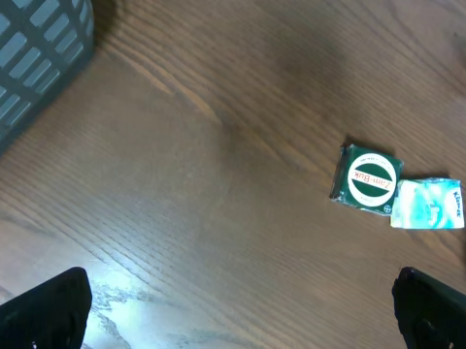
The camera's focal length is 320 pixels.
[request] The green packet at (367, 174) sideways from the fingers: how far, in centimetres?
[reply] Right: 13.5 centimetres.
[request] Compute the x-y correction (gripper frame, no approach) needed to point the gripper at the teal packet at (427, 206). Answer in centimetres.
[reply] Right: 20.0 centimetres / down: 10.5 centimetres.
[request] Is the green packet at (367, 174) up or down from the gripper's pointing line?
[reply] Down.
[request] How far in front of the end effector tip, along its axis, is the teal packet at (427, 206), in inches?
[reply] 8.4 inches.
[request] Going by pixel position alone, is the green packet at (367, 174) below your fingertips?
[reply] No.
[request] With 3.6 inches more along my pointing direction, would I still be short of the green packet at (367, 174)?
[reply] Yes.
